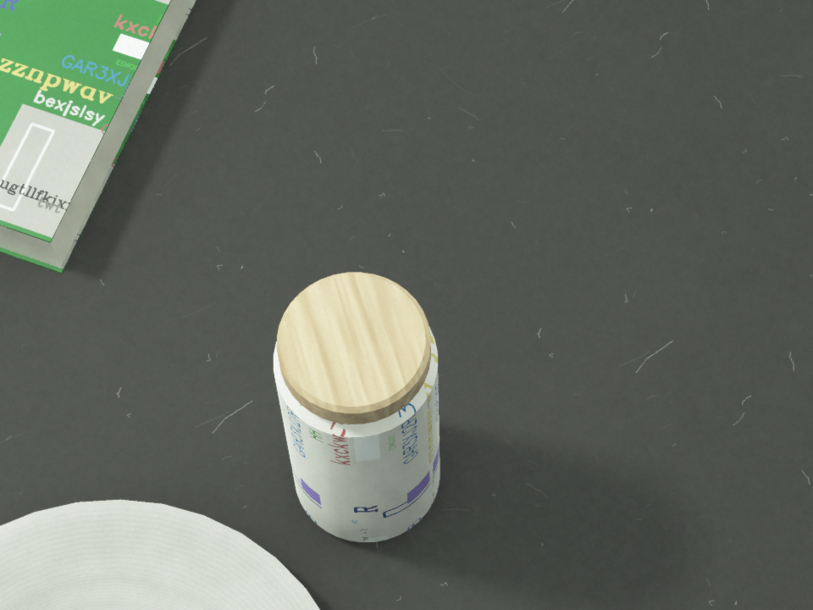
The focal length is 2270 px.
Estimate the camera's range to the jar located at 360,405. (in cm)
85.3 centimetres

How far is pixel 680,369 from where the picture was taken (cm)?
101.9 centimetres

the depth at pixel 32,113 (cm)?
104.3 centimetres

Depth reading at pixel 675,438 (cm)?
100.6 centimetres

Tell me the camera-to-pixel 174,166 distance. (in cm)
106.8 centimetres

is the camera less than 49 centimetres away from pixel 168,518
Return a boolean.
false

